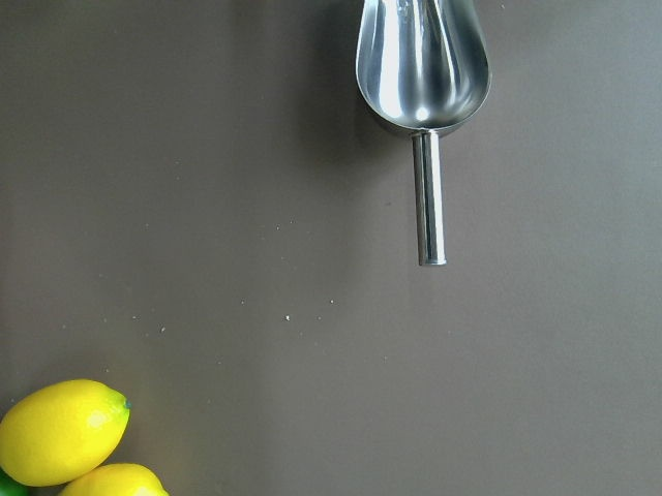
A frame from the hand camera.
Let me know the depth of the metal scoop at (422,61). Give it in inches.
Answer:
14.1 inches
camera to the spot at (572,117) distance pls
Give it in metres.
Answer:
0.382 metres
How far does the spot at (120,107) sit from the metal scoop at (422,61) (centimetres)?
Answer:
23.8 centimetres
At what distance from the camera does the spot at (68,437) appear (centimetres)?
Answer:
31.0 centimetres
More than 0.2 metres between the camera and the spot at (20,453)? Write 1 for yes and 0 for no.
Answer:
1
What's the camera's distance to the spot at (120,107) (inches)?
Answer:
14.9 inches
